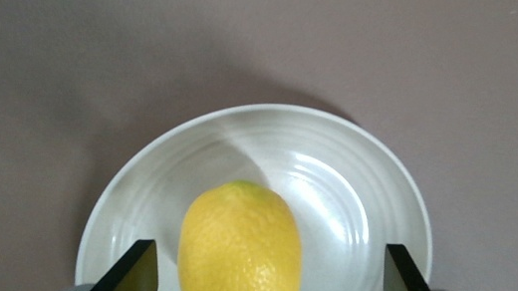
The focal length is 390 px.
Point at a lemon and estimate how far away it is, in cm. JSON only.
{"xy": [240, 245], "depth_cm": 17.2}
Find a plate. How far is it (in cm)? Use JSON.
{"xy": [351, 195], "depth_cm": 23.3}
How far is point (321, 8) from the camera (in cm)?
21.9
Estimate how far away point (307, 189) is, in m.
0.229
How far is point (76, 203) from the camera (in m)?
0.213
